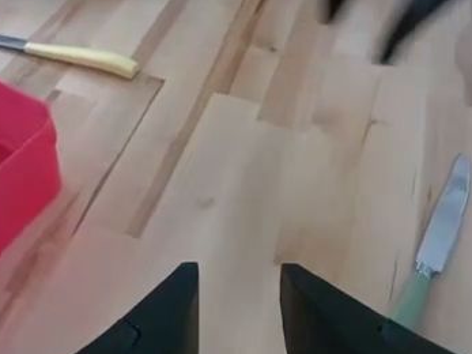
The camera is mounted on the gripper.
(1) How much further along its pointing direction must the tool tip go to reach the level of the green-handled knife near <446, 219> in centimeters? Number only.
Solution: 18.9
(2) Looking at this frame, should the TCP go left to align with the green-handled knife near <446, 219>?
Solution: no
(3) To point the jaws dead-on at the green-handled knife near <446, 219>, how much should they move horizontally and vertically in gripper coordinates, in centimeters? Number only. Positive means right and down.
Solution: (16.1, 6.0)
